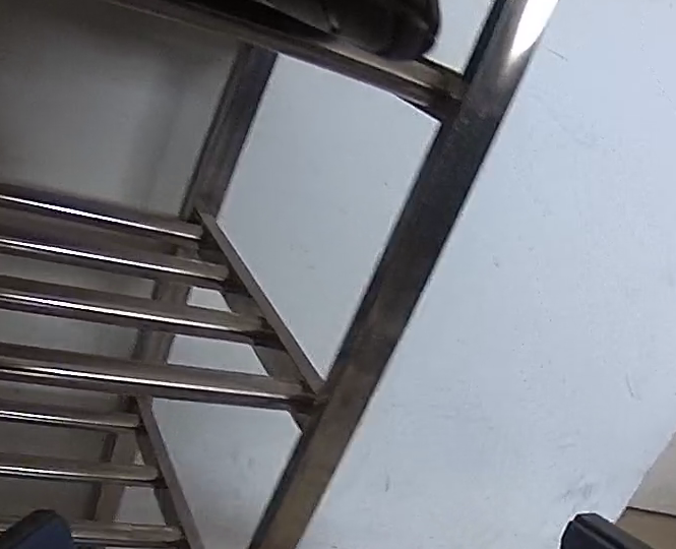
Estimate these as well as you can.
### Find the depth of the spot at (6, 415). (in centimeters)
50.4

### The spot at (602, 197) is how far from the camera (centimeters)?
65.5

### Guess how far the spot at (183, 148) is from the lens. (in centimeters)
48.6

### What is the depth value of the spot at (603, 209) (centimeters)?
66.4

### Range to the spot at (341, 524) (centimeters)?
73.4

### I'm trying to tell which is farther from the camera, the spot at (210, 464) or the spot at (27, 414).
spot at (210, 464)

